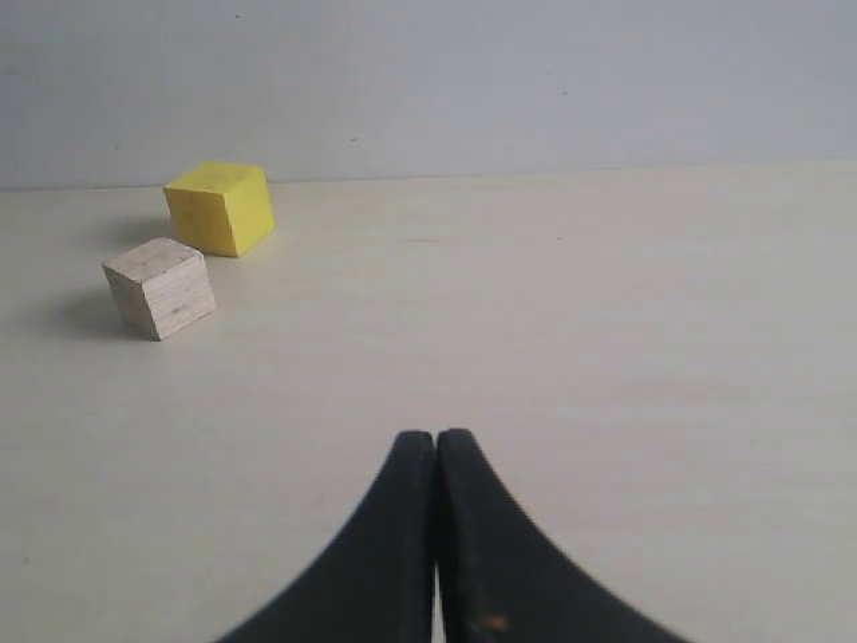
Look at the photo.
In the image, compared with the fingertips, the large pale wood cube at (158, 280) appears higher.
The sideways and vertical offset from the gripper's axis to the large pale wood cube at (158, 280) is 181 mm left and 76 mm down.
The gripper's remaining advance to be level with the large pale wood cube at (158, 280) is 332 mm.
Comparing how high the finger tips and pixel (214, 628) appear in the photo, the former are higher.
